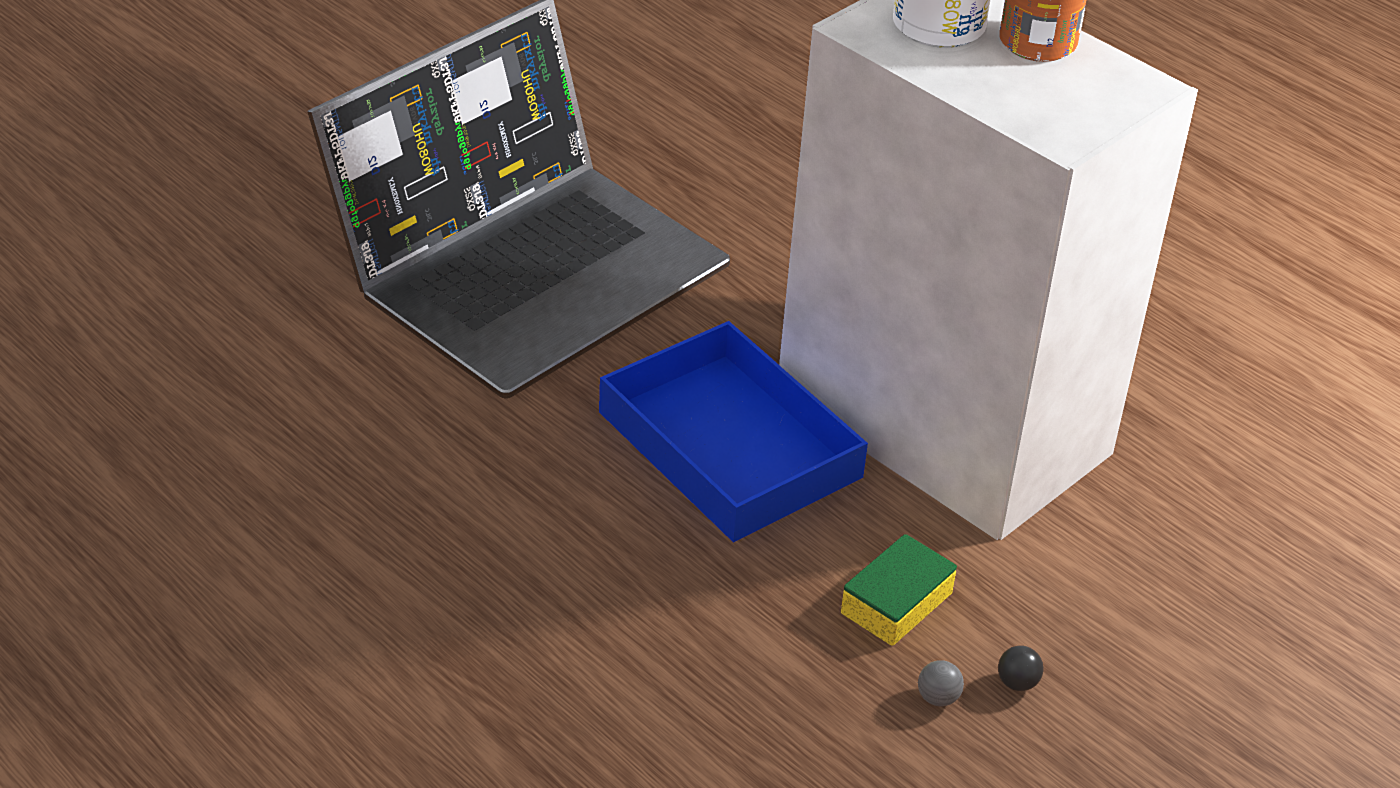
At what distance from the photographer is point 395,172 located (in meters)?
2.543

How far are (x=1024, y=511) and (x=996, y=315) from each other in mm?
256

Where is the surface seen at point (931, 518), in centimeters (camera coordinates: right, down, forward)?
(23.6, 12.7, 233.9)

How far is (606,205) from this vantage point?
2.690 meters

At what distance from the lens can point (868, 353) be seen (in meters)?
2.331

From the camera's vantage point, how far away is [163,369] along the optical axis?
2.449 meters

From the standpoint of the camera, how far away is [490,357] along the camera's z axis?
2474mm

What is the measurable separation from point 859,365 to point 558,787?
1.849ft

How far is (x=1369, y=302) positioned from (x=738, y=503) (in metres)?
0.852

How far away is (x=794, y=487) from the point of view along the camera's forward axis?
2310 millimetres

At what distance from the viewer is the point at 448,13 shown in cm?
300.6

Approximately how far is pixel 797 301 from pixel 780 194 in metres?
0.396

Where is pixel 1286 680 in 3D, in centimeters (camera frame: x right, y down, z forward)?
(56.2, 27.5, 219.7)

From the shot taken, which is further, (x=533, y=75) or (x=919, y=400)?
(x=533, y=75)

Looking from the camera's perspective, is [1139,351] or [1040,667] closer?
[1040,667]

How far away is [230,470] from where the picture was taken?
233.8cm

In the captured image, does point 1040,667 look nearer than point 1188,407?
Yes
